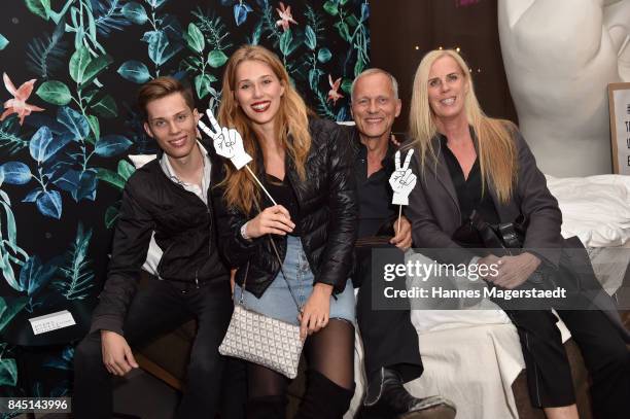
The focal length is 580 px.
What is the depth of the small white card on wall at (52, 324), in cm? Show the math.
Endpoints: (31, 327), (73, 316)
Actual size ~ 16.7 cm
Apparent size = sqrt((73 - 31)**2 + (327 - 316)**2) = 43 px
Distance from the camera = focal length * actual size / apparent size = 580 * 16.7 / 43 = 225.3 cm
